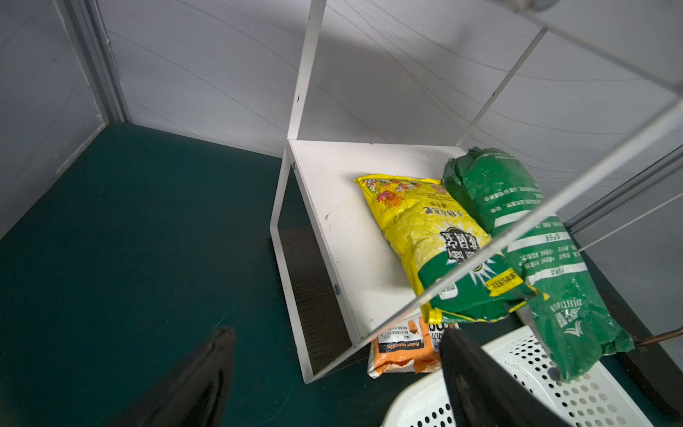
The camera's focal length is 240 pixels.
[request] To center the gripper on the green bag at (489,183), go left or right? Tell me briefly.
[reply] Right, judging by the image.
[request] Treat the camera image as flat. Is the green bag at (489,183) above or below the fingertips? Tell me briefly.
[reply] In the camera image, the green bag at (489,183) is above the fingertips.
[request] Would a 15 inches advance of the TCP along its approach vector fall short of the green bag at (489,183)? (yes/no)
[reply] No
